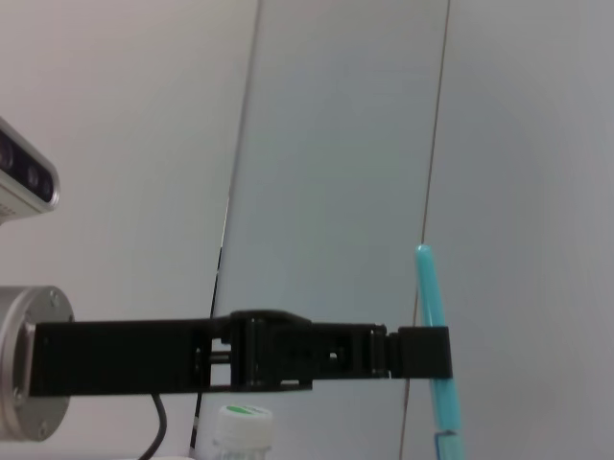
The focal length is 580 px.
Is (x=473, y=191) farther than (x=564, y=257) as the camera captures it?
Yes

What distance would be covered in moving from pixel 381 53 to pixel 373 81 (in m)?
0.035

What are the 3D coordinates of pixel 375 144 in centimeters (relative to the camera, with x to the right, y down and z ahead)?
(7.2, -10.2, 68.0)

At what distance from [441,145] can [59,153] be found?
494 mm

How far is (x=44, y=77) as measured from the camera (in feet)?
2.494

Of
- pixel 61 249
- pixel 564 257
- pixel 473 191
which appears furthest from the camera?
pixel 61 249

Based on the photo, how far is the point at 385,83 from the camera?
0.684m

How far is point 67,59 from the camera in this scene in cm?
77.9

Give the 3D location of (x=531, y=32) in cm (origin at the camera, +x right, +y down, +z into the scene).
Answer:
(19.9, -18.2, 53.5)

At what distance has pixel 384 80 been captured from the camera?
0.687 metres

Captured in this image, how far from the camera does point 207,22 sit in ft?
2.978

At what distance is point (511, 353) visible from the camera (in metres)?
0.492

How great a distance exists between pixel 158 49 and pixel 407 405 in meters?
0.612

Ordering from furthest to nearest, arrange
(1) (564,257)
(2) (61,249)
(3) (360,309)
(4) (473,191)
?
(2) (61,249) → (3) (360,309) → (4) (473,191) → (1) (564,257)

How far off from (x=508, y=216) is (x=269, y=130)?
45.0 cm

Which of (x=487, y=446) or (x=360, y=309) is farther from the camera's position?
(x=360, y=309)

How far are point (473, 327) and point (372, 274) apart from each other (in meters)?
0.144

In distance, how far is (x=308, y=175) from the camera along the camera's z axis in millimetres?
773

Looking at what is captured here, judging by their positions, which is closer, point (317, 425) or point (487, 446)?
point (487, 446)

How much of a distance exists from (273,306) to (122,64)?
401 mm

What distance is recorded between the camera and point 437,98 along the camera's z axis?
24.16 inches

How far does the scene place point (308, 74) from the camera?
816 mm

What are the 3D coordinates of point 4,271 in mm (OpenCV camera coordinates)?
(-379, 50, 719)
